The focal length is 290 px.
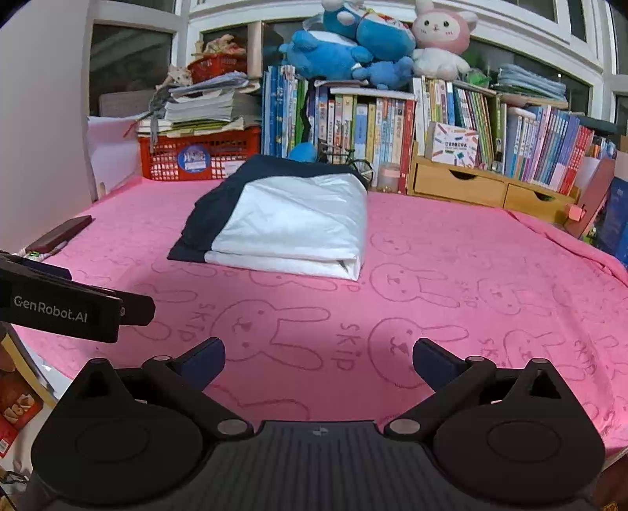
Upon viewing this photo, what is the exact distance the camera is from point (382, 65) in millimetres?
548

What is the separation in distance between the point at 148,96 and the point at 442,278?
88.7cm

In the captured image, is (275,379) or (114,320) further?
(275,379)

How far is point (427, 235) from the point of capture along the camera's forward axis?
446 millimetres

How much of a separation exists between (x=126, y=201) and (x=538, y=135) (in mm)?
993

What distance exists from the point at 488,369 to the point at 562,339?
266 mm

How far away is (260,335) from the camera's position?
0.785 feet

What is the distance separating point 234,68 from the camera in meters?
0.603

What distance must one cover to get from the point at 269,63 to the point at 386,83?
0.284 meters

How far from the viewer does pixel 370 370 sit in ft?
0.698

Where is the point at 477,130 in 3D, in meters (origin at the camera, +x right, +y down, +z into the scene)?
(0.391, -0.353, 0.597)

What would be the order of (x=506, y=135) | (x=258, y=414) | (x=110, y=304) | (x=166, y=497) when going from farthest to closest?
(x=506, y=135) > (x=258, y=414) > (x=110, y=304) > (x=166, y=497)

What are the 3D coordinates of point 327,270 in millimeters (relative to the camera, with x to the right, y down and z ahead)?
(8, -2, 314)

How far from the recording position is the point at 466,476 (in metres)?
0.038

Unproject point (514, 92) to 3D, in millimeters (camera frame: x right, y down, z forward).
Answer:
(494, -457, 521)

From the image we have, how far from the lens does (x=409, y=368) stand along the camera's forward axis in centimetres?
21.5

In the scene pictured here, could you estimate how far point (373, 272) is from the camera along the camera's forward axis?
1.096 feet

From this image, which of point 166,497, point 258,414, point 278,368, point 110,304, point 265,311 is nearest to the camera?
point 166,497

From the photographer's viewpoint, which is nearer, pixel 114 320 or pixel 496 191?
pixel 114 320

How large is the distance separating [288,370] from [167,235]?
0.995 feet

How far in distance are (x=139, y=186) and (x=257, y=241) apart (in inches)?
21.87

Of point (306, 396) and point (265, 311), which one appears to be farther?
point (265, 311)

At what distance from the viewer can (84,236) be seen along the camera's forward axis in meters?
0.389
